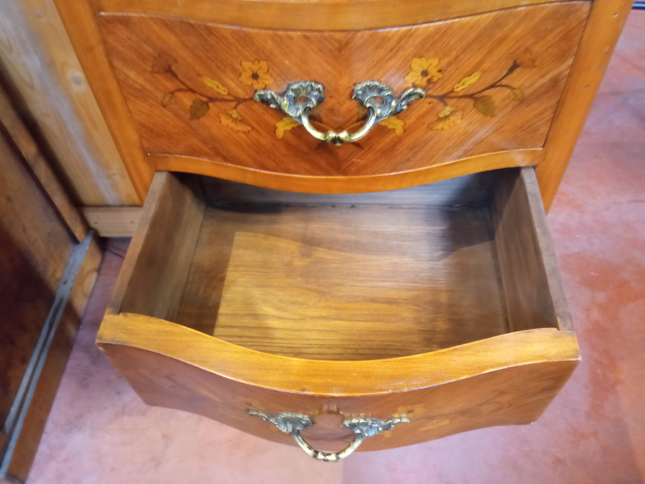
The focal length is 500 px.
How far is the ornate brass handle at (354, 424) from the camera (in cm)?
45.2
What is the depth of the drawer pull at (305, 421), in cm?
45.2
